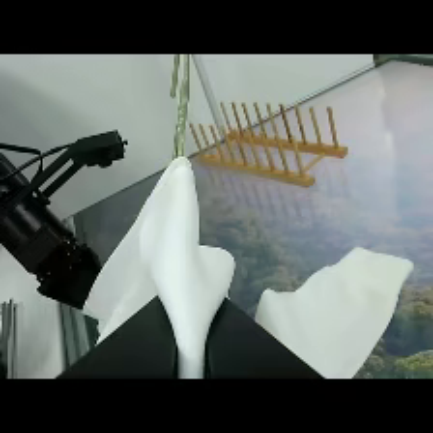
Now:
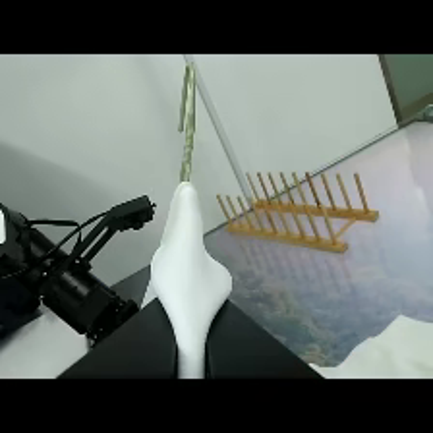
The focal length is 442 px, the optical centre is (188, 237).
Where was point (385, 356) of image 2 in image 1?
[344, 279]
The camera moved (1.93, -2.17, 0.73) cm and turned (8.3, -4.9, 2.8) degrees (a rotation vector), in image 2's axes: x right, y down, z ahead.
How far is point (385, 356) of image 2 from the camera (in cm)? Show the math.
In image 1: (344, 279)
Lens distortion: small
Without the rotation = (344, 279) rotated by (-8.3, 4.9, -2.8) degrees = (396, 339)
Parallax in y = 339 - 356 = -17 px
Pixels from centre = 339 - 237 = 102 px
Depth = (focal length × move down - pixels from centre × move ahead) / parallax = (442 × (-2.17) - 102 × 0.73) / (-17) = (-959.14 - 74.46) / (-17) = -1033.6 / (-17) = 60.8 cm
